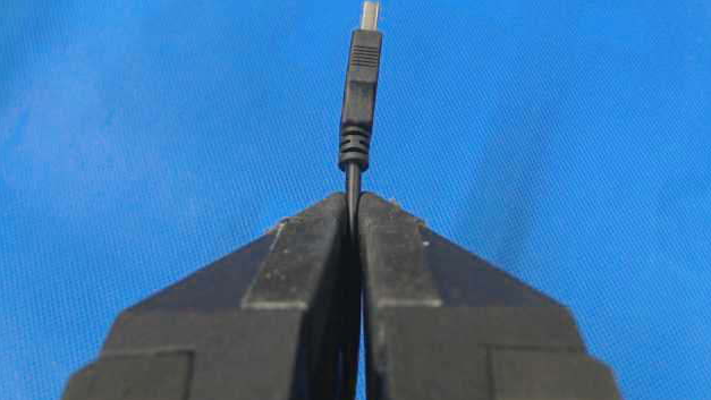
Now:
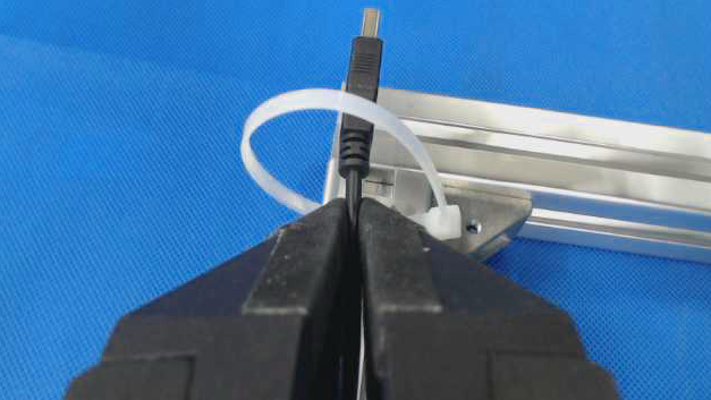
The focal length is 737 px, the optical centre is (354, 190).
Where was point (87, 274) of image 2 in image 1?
[618, 102]
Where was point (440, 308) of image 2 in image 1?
on the gripper
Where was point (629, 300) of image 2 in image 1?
out of view
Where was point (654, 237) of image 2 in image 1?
out of view
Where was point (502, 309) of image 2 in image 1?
on the gripper
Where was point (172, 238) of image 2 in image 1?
[685, 91]
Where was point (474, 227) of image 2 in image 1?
out of view
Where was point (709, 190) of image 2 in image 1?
out of view
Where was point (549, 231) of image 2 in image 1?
out of view
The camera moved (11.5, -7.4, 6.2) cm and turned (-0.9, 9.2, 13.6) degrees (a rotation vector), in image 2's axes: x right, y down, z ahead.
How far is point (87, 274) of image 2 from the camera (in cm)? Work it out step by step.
In image 1: (618, 102)
Lens distortion: small
With the camera's turn undone = (618, 102) rotated by (0.9, -9.2, -13.6) degrees = (464, 50)
Disparity in x = 464 - 87 = 377 px
Pixels from centre = 464 - 354 = 110 px
Depth = (focal length * move right - pixels from centre * move ahead) / disparity = (737 * 11.5 - 110 * 6.2) / 377 = (8475.5 - 682) / 377 = 7793.5 / 377 = 20.7 cm
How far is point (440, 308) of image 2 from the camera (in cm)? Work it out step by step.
In image 1: it moves with the camera, so can't triangulate
Depth by eye ~ 8.6 cm
